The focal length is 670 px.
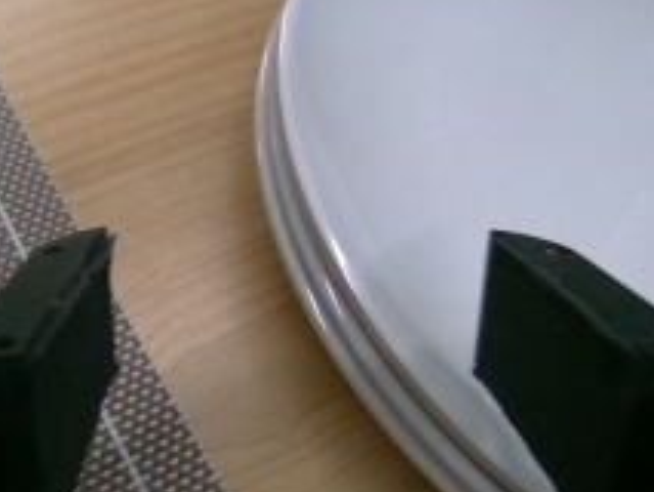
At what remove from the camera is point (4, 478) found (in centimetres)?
6.6

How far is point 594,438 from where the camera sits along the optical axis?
76 mm

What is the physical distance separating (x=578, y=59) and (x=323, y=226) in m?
0.104

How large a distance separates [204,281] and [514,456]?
0.219 feet

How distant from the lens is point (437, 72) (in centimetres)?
16.5

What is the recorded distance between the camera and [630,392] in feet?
0.230

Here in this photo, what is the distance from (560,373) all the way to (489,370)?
0.022m

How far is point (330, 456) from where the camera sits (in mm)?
127

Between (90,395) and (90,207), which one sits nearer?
(90,395)

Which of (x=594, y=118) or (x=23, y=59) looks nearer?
(x=23, y=59)

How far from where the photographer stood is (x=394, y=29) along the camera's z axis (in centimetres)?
16.2

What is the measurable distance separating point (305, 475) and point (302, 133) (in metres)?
0.065

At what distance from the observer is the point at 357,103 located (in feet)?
0.489

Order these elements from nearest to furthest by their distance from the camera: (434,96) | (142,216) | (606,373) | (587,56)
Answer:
(606,373), (142,216), (434,96), (587,56)

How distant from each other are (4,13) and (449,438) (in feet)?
0.473

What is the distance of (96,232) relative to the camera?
0.095m

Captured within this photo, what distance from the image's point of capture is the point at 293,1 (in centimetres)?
14.5

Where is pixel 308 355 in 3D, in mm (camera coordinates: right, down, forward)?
(-4, 22, 136)

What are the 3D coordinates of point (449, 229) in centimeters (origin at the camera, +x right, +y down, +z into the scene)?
(2.4, -0.3, 13.8)

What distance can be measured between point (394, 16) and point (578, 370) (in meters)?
0.110

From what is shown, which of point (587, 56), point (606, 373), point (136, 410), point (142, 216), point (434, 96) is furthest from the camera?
point (587, 56)

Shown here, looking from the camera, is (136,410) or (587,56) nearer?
(136,410)

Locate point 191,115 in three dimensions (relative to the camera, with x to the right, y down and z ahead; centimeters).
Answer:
(-3.3, -3.2, 15.9)
